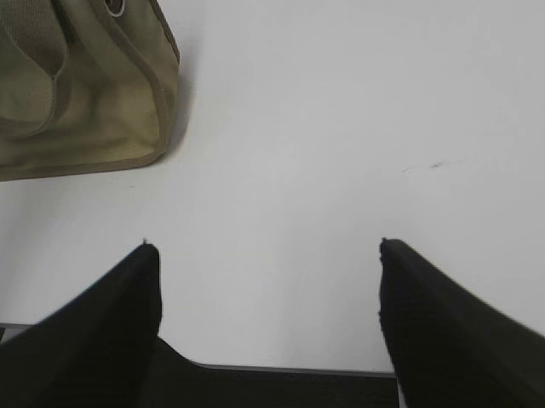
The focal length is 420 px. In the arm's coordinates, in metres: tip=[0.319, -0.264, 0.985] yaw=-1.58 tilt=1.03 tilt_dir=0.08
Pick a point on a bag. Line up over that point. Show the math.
Bag: at (89, 65)
Spot straight below the gripper: (310, 391)
Gap right in the picture ≈ -0.167 m
Gap up in the picture ≈ 0.248 m
Picture right, in the arm's axes = (cos(yaw), sin(yaw)) = (cos(-1.58), sin(-1.58)) = (-0.009, -1.000)
Picture up, in the arm's axes = (-sin(yaw), cos(yaw)) = (1.000, -0.009)
Move = gap right × picture right + gap up × picture up = -0.167 × (-0.009, -1.000) + 0.248 × (1.000, -0.009) = (0.250, 0.165) m
Target = tip + move = (0.319, -0.264) + (0.250, 0.165) = (0.569, -0.099) m
Length of the move = √(0.250² + 0.165²) = 0.300 m
Lined up before moving (within 0.02 m)? 0.300 ≥ 0.02, so no
